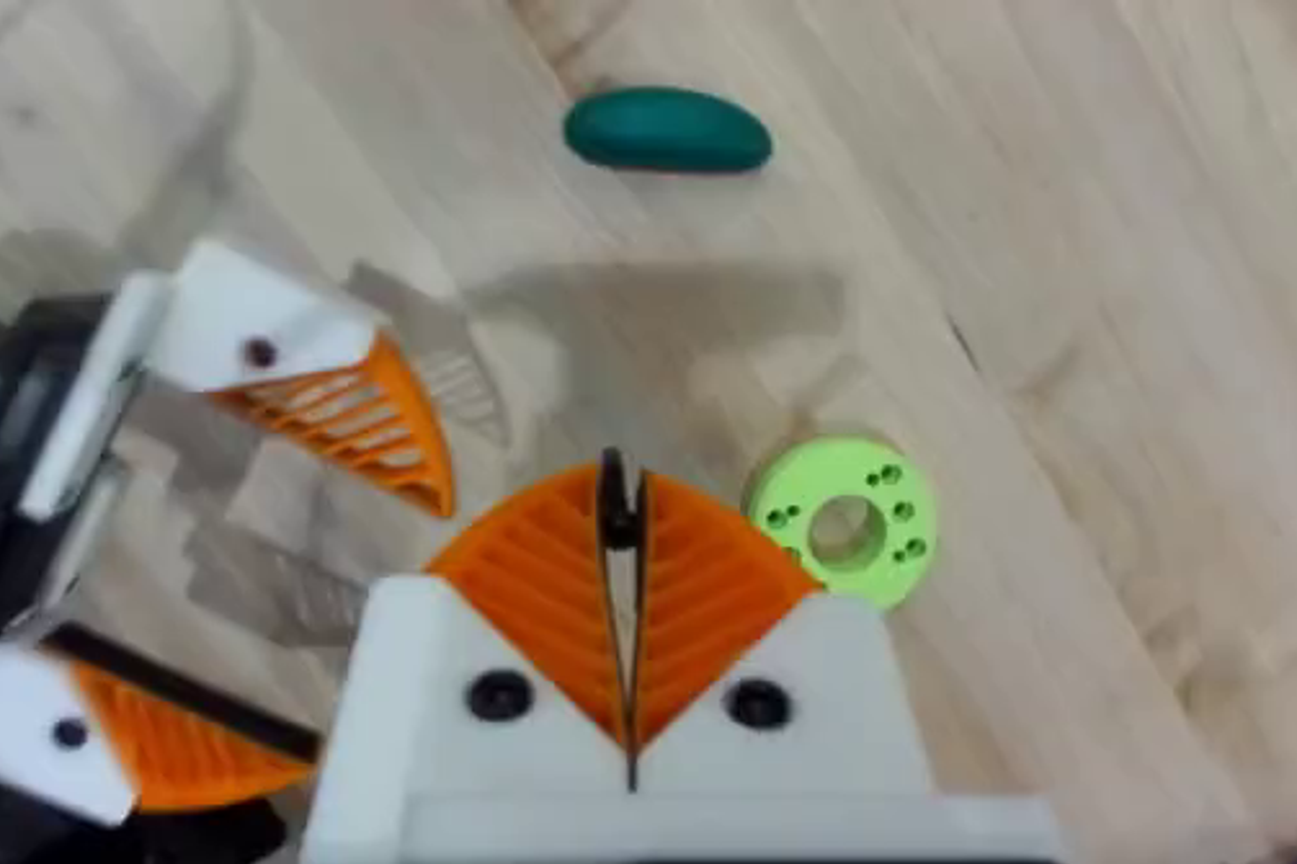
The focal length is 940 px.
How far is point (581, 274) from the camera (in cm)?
43.6
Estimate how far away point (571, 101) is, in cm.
42.3
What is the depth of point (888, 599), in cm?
45.0
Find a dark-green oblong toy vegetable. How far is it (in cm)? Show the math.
Pixel: (638, 127)
Edges: (565, 130), (767, 130)
Span in pixels = 767 − 565 = 202 px
Actual span ≈ 8.7 cm
Distance from the camera = focal length × actual span / span in pixels = 940 × 8.7 / 202 = 40.5 cm
